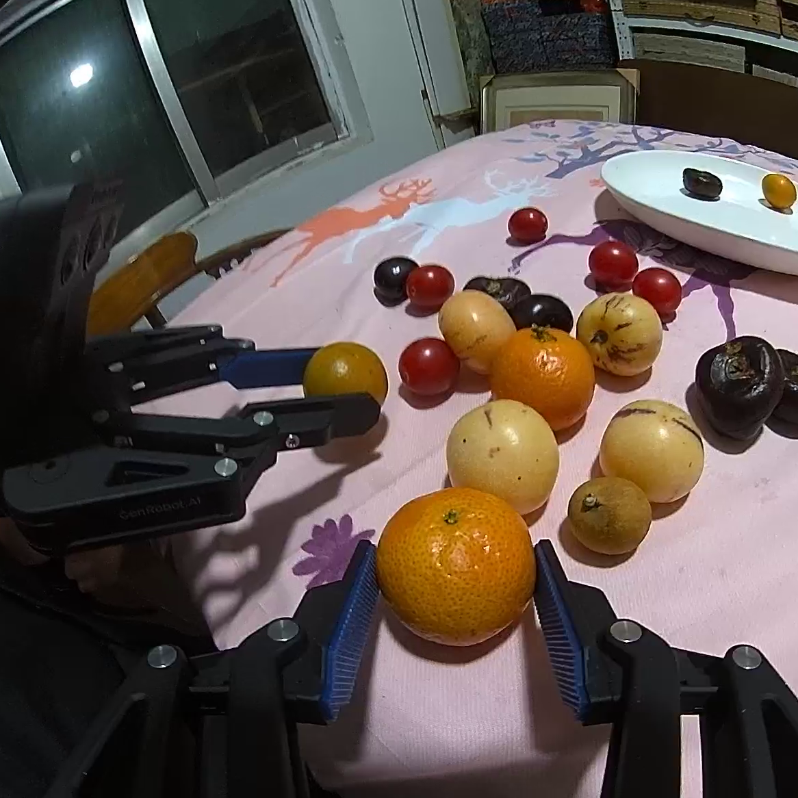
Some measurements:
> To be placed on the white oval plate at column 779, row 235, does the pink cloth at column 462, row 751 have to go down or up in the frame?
Up.
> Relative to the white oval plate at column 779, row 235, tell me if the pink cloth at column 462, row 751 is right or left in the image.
Left.
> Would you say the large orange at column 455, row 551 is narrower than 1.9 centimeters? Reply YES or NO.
NO.
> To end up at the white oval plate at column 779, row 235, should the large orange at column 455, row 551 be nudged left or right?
Right.
